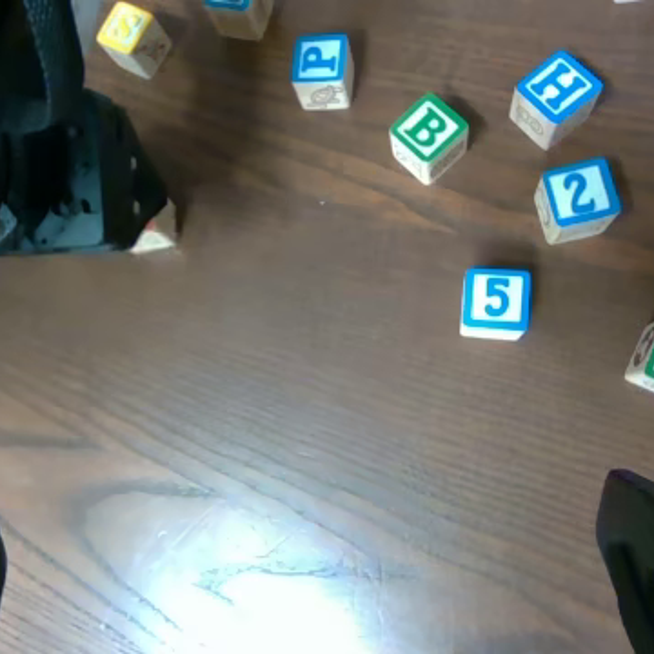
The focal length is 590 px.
fingers to the small cube at pixel <427, 133> how far
Measure in inches. Answer in a sentence. Answer: It's 10.2 inches.
Give the along-axis distance from the fingertip plane to the blue-edged cube at pixel <496, 289>. Measure in inches. Tell me briefly. Answer: Approx. 7.6 inches.
Looking at the gripper, is the blue-edged cube at pixel <496, 289> off to its left or its right? Tell me briefly. Answer: Easy: right.
